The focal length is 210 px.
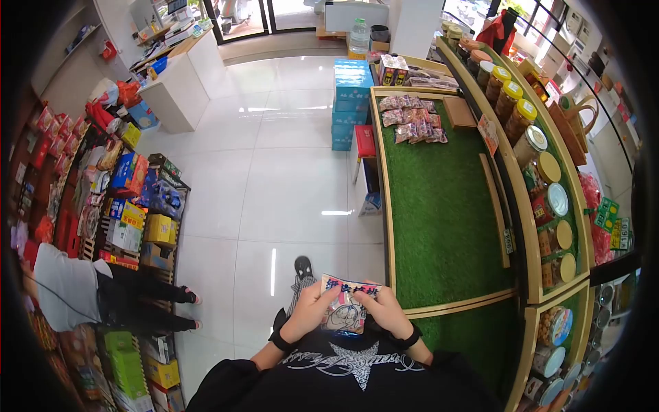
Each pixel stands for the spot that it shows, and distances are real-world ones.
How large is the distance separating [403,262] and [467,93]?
731 mm

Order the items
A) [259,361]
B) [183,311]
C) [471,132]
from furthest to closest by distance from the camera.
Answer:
1. [183,311]
2. [471,132]
3. [259,361]

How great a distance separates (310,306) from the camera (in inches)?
12.37

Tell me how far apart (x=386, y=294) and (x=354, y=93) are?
118.5 centimetres

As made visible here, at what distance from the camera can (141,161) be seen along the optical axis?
0.961m

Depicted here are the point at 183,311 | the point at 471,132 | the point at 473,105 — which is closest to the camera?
the point at 473,105

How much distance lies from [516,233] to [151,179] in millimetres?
2154

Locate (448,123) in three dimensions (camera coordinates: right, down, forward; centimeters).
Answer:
(67.9, -43.8, 98.6)

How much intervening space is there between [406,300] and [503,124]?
2.378 feet

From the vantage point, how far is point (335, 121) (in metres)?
1.393

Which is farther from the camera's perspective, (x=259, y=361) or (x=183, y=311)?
(x=183, y=311)

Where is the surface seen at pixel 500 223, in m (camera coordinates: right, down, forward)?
(0.809, 0.102, 0.736)

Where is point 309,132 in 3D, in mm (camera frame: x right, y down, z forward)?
(-163, -619, 1830)

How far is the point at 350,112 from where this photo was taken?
4.394 ft

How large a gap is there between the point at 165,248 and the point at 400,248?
62.97 inches

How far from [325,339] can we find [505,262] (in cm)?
91.2

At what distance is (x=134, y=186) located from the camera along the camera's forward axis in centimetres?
91.2

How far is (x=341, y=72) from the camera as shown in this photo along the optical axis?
46.34 inches

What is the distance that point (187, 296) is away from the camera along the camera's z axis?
3.850 ft

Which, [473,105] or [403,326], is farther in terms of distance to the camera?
[473,105]

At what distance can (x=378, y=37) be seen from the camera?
182.6 cm

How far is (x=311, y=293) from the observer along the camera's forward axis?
0.327 m
